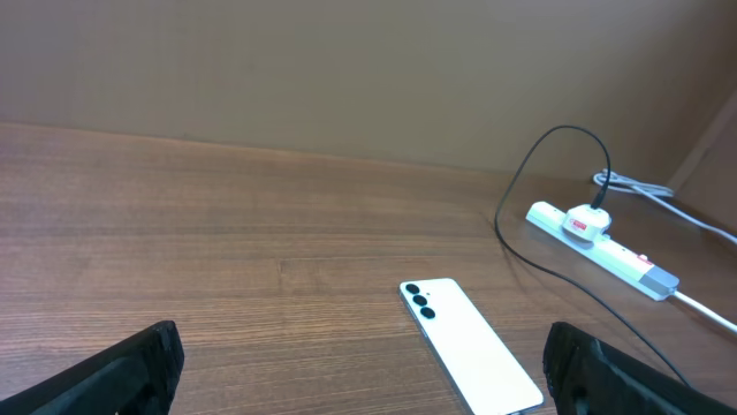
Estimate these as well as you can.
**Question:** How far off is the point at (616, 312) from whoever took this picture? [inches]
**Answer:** It's roughly 16.9 inches from the lens.

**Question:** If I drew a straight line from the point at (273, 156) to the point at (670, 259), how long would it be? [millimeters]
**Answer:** Roughly 649 millimeters.

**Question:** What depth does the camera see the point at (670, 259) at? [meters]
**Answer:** Close to 0.585 meters.

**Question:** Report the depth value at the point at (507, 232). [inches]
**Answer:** Somewhere near 21.3 inches.

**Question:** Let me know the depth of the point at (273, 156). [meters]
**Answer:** The point at (273, 156) sits about 0.586 meters away.

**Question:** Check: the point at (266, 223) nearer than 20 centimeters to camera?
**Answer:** No

